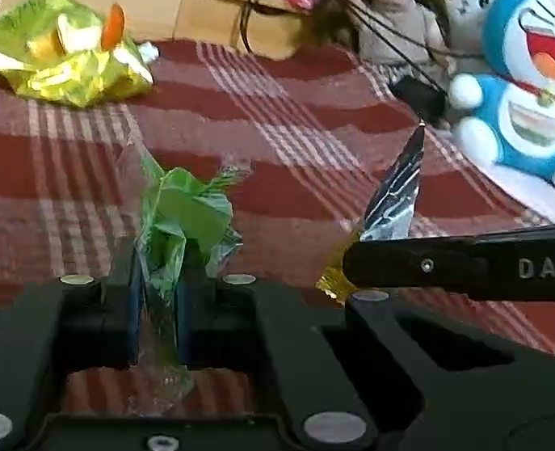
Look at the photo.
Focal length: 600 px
**Question:** For this image, determine the depth of the spot at [37, 356].
A. 12.5 cm
B. 7.4 cm
**Answer:** B

**Question:** Tell me the distance from the viewpoint to the spot at [546, 6].
A. 58.8 cm
B. 155.7 cm
C. 95.7 cm
**Answer:** A

**Question:** camera to the spot at [526, 37] longer than camera to the spot at [290, 14]?
A. Yes
B. No
**Answer:** B

**Question:** Give me the depth of the spot at [321, 408].
A. 22.9 cm
B. 12.7 cm
C. 41.5 cm
D. 7.0 cm
**Answer:** D

**Question:** what is distance of the spot at [316, 268] to the camera
A. 338.2 cm
B. 159.3 cm
C. 75.1 cm
D. 35.4 cm
**Answer:** D

**Question:** How far into the scene is the spot at [426, 360], counting from the camera?
A. 33.8 cm
B. 3.9 cm
C. 16.5 cm
D. 8.0 cm
**Answer:** D

**Question:** Find the real distance, not the image one, between the spot at [321, 408] and the spot at [37, 356].
A. 1.9 cm
B. 7.2 cm
C. 1.0 cm
D. 3.7 cm
**Answer:** D

**Question:** Estimate, in the real 3D scene, the distance from the spot at [546, 6] to the spot at [526, 37].
A. 6.2 cm
B. 4.3 cm
**Answer:** B

